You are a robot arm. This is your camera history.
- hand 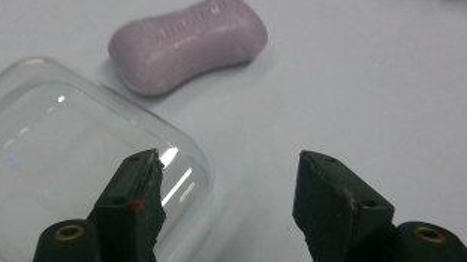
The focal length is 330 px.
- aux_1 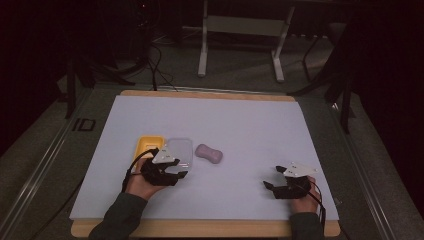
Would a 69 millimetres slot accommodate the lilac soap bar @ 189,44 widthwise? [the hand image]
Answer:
yes
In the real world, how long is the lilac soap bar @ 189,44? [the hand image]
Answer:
~91 millimetres
